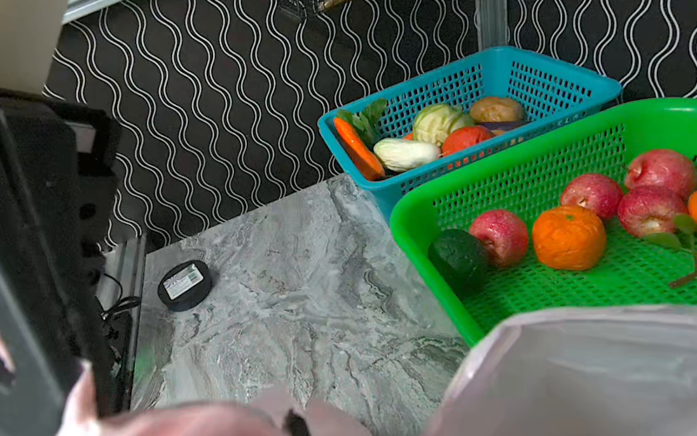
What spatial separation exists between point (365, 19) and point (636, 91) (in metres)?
0.403

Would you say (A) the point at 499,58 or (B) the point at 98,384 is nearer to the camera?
(B) the point at 98,384

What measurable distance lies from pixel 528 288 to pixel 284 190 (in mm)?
480

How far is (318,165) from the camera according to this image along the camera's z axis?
84.0 cm

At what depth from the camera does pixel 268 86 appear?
731mm

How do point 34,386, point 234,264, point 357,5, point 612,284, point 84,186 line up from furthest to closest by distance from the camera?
point 357,5 > point 234,264 > point 612,284 > point 84,186 > point 34,386

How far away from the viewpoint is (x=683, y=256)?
1.625ft

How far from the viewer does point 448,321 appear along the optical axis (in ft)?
1.644

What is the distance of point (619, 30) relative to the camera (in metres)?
0.628

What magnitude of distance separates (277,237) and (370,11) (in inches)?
15.63

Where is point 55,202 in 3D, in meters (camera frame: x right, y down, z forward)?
(-0.072, -0.004, 0.094)

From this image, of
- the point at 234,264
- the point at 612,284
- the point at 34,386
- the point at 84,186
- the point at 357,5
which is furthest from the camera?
the point at 357,5

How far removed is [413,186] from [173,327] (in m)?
0.373

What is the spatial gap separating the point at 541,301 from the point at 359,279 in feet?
0.673

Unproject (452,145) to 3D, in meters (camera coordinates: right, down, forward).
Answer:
(0.136, -0.095, 0.614)

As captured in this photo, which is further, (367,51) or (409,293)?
(367,51)

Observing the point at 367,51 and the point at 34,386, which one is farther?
the point at 367,51

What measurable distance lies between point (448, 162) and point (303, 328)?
26.2 cm

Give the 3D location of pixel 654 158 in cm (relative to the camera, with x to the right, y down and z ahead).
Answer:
(33.4, -6.5, 53.7)

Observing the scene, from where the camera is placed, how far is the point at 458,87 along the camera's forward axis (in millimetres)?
785

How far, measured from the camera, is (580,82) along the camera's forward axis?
2.092ft

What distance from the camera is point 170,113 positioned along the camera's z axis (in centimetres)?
68.7

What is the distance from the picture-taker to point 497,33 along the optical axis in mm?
823
